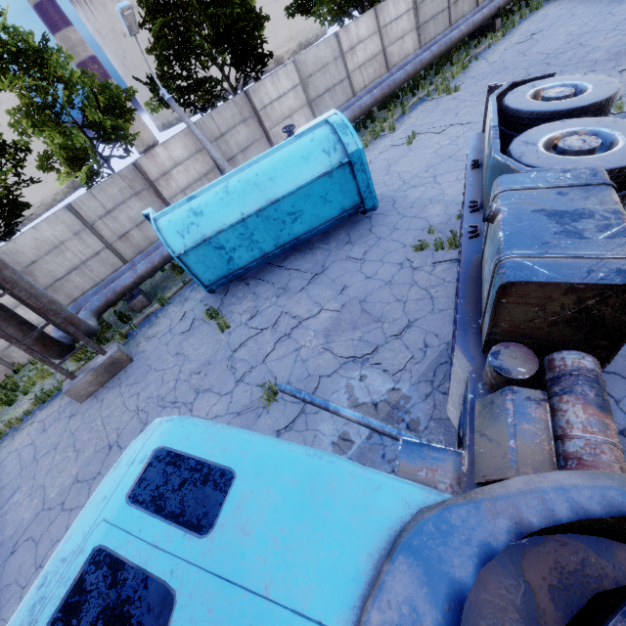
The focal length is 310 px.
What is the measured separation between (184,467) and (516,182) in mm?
3714

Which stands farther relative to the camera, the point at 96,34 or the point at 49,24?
the point at 96,34

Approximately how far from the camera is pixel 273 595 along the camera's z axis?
1348mm

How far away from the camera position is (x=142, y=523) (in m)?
1.69

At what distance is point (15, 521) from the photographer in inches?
268

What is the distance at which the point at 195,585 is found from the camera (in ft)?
4.73

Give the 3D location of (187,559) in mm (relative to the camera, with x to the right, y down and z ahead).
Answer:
(-609, 1197, 1517)

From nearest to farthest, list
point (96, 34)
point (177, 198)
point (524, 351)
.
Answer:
point (524, 351)
point (177, 198)
point (96, 34)

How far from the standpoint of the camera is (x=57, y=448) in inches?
314

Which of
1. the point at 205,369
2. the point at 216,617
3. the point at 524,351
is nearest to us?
the point at 216,617

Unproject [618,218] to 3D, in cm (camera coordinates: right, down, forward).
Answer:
(206, -64, 211)

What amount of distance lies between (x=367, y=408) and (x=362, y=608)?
160 inches

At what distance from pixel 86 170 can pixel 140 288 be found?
8.01 metres

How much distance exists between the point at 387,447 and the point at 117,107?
19015 mm

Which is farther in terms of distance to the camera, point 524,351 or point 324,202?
point 324,202

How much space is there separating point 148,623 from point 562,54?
1864 cm

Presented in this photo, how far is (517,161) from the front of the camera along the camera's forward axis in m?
3.33

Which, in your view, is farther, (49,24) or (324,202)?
(49,24)

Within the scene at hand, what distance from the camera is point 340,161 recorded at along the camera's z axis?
7.75 m

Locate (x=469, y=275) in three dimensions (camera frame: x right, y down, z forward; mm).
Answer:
(1635, -395, 3279)

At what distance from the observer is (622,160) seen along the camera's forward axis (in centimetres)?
288

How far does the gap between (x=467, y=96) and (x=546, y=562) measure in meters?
16.0

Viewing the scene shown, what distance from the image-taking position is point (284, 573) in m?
1.39
